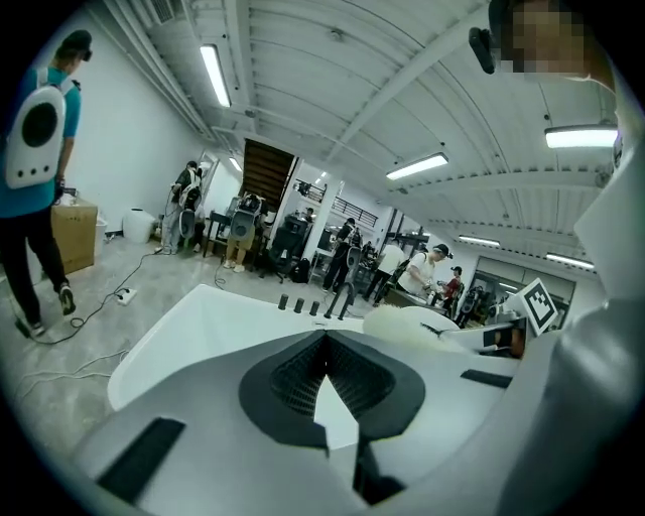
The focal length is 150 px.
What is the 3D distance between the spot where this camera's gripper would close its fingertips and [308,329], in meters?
0.818

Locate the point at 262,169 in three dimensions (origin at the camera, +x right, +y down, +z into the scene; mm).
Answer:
(-1531, -2234, 3362)

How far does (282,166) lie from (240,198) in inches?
51.88

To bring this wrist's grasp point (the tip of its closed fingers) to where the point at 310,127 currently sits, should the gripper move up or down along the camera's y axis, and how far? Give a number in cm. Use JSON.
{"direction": "up", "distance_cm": 209.2}

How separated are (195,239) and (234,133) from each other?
228.7 cm

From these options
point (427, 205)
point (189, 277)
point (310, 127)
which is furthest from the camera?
point (427, 205)

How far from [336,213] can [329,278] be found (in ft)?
9.095

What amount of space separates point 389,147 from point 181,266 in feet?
11.733

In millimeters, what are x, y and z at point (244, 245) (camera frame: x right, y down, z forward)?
(-1250, -208, 2243)

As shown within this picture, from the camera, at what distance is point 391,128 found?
158.7 centimetres

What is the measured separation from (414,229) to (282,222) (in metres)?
4.060

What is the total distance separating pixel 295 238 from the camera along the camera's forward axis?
2560 mm

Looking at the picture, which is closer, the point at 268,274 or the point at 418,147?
the point at 418,147

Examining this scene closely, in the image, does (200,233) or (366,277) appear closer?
(200,233)

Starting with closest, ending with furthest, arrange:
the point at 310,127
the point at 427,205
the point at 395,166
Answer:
1. the point at 310,127
2. the point at 395,166
3. the point at 427,205

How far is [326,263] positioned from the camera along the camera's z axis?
12.184ft

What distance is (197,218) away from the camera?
92.68 inches

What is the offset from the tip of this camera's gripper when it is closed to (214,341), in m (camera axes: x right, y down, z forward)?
(-0.586, 0.384, 0.535)

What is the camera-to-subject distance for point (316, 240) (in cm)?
325.9

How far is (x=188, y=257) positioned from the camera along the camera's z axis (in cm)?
198.6

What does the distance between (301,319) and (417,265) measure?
1.727 meters

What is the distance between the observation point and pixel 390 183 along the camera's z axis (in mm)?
3147

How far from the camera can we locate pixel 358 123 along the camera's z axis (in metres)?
1.616

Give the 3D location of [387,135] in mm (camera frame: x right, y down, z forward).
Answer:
(927, -1789, 1759)

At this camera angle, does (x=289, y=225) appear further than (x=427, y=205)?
No

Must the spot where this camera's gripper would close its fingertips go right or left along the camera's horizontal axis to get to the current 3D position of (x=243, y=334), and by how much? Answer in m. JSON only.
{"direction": "left", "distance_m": 0.445}

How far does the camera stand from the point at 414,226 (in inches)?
176.85
